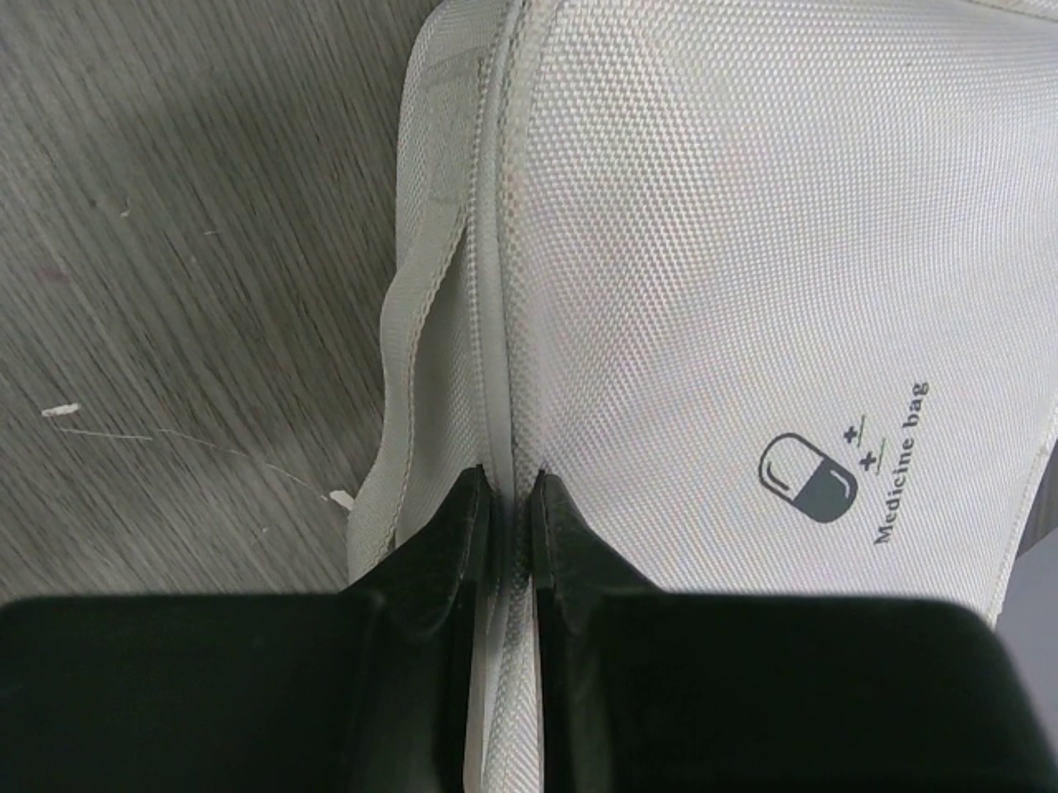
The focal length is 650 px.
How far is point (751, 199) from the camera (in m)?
0.14
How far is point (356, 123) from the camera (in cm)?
17.8
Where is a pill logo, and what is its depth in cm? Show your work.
Position in the image: (795, 470)
Endpoints: (790, 503), (824, 454)
Size in the image = sqrt((824 - 790)^2 + (503 - 454)^2) = 60 px
Physical size: about 1.6 cm
Distance from the camera = focal length * physical size / size in the image = 650 * 1.6 / 60 = 17.3 cm
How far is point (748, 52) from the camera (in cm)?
12.4
